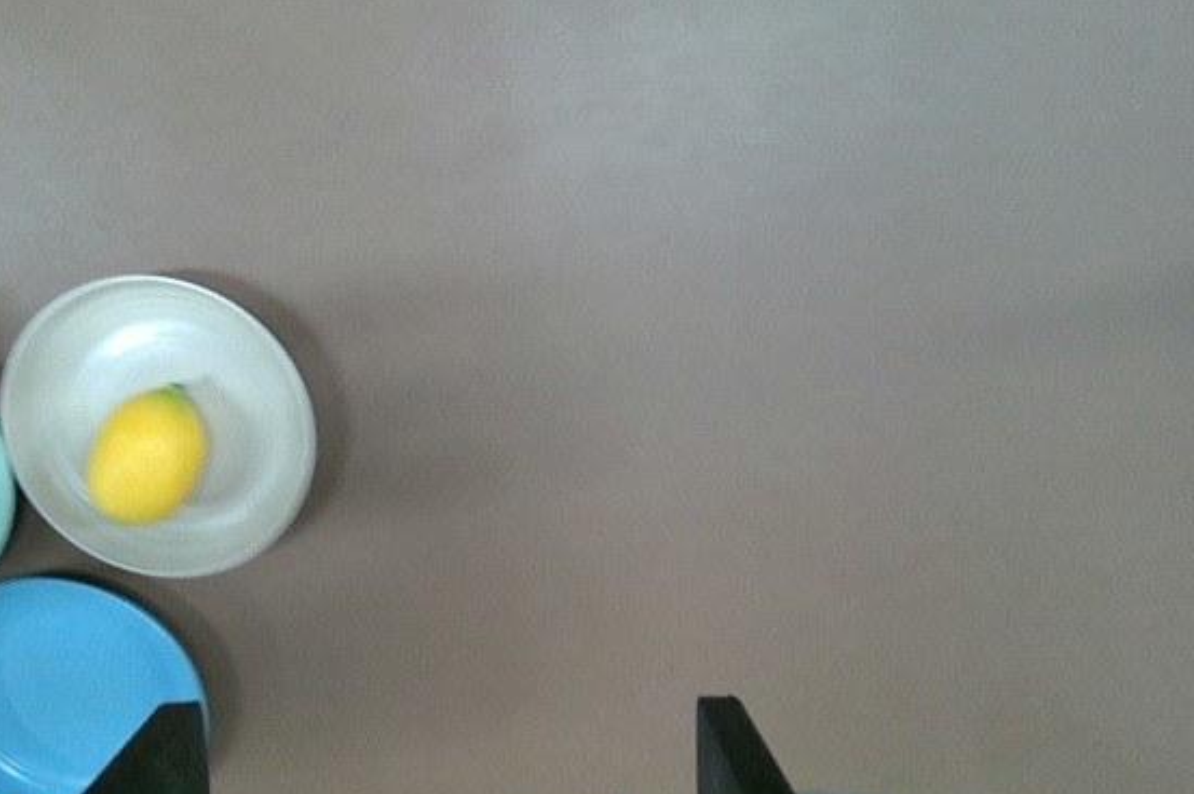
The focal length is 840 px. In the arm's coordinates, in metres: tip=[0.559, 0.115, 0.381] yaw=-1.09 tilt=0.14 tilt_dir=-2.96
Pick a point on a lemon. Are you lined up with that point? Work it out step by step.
Lemon: at (150, 452)
Where the gripper would land: (510, 351)
Gap right in the image ≈ -0.209 m
Gap up in the image ≈ -0.047 m
Image right, in the arm's axes = (cos(yaw), sin(yaw)) = (cos(-1.09), sin(-1.09)) = (0.462, -0.887)
Image up, in the arm's axes = (-sin(yaw), cos(yaw)) = (0.887, 0.462)
Move = gap right × image right + gap up × image up = -0.209 × (0.462, -0.887) + (-0.047) × (0.887, 0.462) = (-0.138, 0.164) m
Target = tip + move = (0.559, 0.115) + (-0.138, 0.164) = (0.421, 0.279) m
Distance to move = √((-0.138)² + 0.164²) = 0.214 m
Lined up (within 0.02 m)? 0.214 ≥ 0.02, so no
